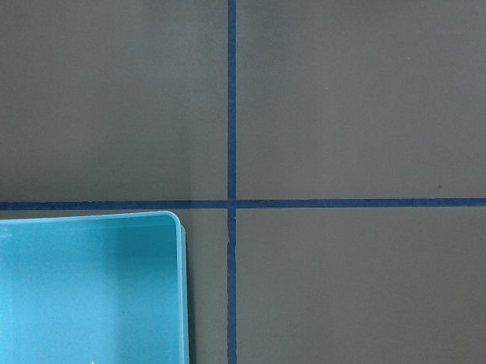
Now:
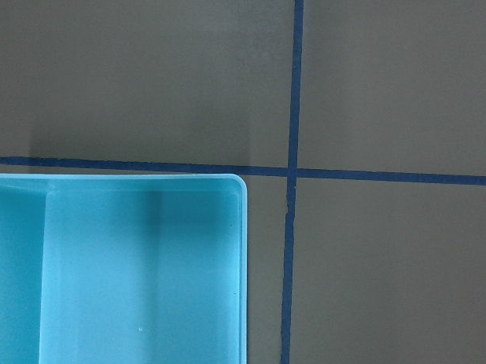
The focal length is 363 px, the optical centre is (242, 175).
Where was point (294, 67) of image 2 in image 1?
[229, 108]
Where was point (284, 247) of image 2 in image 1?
[227, 274]
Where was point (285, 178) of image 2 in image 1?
[225, 210]
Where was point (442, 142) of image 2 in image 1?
[363, 170]
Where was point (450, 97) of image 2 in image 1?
[368, 130]
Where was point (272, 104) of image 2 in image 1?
[211, 142]
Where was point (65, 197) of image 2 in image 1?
[16, 239]
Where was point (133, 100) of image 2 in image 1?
[81, 144]
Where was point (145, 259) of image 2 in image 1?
[95, 294]
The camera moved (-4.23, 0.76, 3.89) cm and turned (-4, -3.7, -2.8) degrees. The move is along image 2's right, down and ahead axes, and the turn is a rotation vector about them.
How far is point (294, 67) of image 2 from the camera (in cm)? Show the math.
Same point in image 1: (229, 108)
Lens distortion: small
Corrected for the turn = (229, 108) rotated by (4, 3.7, 2.8) degrees = (256, 81)
Disparity in x = 256 − 294 = -38 px
Pixels from centre = 256 − 242 = 14 px
Depth = (focal length × move right − pixels from centre × move ahead) ÷ disparity = (363 × (-4.23) − 14 × 3.89) ÷ (-38) = (-1535.49 − 54.46) ÷ (-38) = -1589.95 ÷ (-38) = 41.8 cm
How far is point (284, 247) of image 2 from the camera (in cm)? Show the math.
Same point in image 1: (227, 274)
Lens distortion: small
Corrected for the turn = (227, 274) rotated by (4, 3.7, 2.8) degrees = (246, 247)
Disparity in x = 246 − 284 = -38 px
Pixels from centre = 246 − 242 = 4 px
Depth = (focal length × move right − pixels from centre × move ahead) ÷ disparity = (363 × (-4.23) − 4 × 3.89) ÷ (-38) = (-1535.49 − 15.56) ÷ (-38) = -1551.05 ÷ (-38) = 40.8 cm
